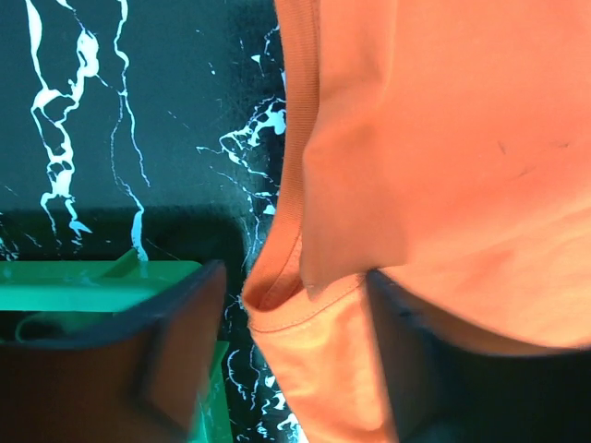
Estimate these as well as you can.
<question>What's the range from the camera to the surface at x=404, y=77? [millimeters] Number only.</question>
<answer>143</answer>
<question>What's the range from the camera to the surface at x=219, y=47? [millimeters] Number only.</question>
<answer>169</answer>
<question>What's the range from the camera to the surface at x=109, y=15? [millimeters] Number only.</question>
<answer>169</answer>
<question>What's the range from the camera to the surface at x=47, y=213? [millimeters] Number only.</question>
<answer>209</answer>
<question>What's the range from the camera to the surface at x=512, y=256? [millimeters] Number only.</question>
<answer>184</answer>
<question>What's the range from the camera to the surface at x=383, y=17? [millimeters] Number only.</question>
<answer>137</answer>
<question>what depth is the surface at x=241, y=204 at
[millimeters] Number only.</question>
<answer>193</answer>
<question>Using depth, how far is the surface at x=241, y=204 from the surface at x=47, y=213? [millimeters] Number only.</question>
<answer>118</answer>
